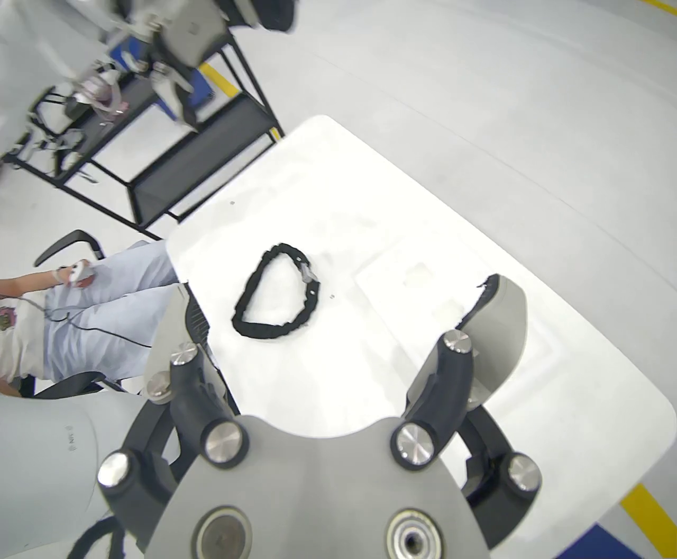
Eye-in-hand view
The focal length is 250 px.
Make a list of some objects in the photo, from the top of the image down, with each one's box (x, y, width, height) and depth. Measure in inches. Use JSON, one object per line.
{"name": "black office chair", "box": [17, 230, 108, 169], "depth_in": 25.1}
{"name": "black chain lock", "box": [232, 243, 88, 96], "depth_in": 21.1}

